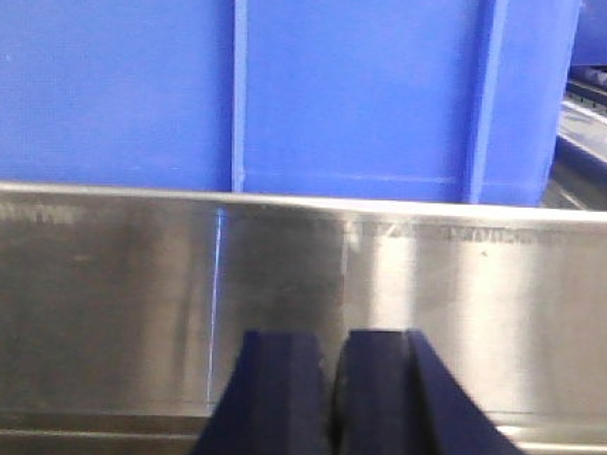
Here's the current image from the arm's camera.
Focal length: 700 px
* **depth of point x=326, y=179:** 217 mm.
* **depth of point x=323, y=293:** 208 mm.
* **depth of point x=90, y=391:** 216 mm.
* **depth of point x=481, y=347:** 210 mm.
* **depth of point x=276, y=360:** 103 mm.
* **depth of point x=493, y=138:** 213 mm.
